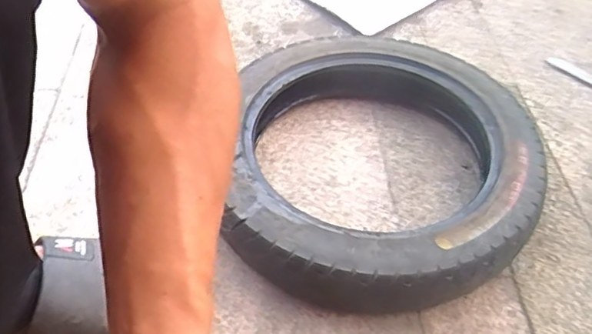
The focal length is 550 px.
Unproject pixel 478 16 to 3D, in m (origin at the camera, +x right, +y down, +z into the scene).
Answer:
(0.283, -0.233, 0.857)

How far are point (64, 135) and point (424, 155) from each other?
1.407 feet

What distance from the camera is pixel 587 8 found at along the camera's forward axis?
2.902 ft

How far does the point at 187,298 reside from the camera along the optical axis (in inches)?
10.46

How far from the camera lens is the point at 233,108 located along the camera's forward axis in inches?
11.53

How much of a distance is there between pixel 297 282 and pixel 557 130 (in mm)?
404

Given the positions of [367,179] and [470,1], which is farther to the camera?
[470,1]

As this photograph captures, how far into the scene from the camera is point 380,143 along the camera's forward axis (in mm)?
657

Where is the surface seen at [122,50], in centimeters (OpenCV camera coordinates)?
(-8.5, -5.7, 27.1)

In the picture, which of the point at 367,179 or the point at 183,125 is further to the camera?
the point at 367,179

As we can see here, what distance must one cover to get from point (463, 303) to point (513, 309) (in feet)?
0.150

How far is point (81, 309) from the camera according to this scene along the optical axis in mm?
439

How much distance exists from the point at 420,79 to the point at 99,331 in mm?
450

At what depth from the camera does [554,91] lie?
735 millimetres

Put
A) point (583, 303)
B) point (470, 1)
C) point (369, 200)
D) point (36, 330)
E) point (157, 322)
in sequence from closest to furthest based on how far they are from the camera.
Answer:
point (157, 322) < point (36, 330) < point (583, 303) < point (369, 200) < point (470, 1)

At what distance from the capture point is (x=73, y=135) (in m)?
0.662

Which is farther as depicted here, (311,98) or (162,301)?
(311,98)

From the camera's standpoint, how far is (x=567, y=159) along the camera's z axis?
654 millimetres

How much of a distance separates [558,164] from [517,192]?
0.155 meters

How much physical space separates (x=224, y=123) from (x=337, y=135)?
38.8cm

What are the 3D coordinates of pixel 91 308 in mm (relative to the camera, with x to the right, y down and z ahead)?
(-164, 113, 442)

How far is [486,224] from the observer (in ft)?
1.637

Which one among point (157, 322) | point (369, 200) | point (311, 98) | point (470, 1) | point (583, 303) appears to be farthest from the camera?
point (470, 1)
